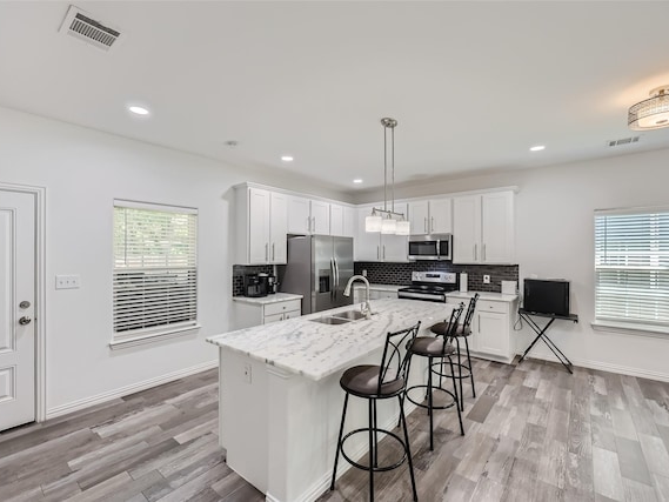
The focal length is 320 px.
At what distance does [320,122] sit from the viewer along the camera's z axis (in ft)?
9.85

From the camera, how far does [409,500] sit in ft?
6.26

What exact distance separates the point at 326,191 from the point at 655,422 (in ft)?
16.7

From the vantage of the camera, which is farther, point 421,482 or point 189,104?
point 189,104

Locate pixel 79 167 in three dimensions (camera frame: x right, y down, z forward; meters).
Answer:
(-2.45, -0.80, 3.11)

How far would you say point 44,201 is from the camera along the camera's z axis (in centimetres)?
289

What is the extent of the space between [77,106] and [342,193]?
4.33m

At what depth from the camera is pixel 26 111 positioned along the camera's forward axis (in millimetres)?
2775

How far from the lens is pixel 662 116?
7.18 feet

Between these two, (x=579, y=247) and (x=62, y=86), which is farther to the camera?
(x=579, y=247)

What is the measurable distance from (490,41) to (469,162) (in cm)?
261

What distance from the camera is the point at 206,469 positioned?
222cm

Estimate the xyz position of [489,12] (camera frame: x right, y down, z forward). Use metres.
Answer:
(0.78, -1.21, 1.59)

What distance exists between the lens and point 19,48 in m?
1.94

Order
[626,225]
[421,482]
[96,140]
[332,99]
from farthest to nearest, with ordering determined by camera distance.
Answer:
1. [626,225]
2. [96,140]
3. [332,99]
4. [421,482]

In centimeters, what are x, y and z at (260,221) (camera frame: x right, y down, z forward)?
(-101, -40, 438)

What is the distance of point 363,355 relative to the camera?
6.37ft

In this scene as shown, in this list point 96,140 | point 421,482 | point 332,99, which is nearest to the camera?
point 421,482

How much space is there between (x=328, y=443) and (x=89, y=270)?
9.21 feet

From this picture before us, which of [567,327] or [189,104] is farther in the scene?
[567,327]

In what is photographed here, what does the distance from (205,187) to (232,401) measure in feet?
9.20

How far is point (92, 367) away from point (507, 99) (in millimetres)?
4472

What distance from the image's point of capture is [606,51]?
1.88 meters
